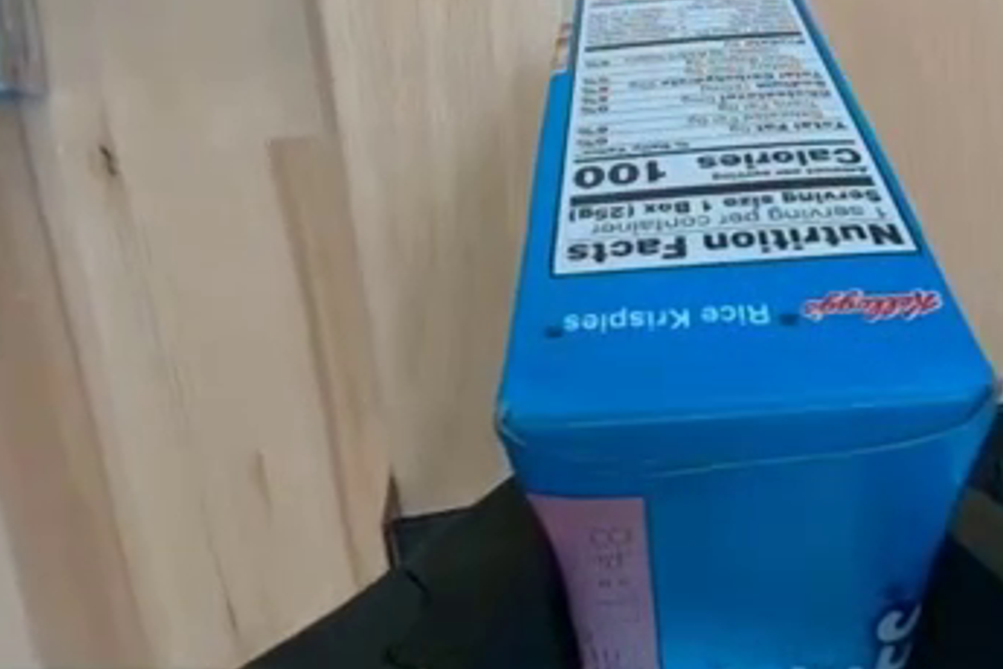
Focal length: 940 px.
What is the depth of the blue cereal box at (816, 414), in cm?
7.0
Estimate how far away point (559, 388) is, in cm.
7.2
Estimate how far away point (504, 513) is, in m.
0.09
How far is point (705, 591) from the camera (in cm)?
7.7
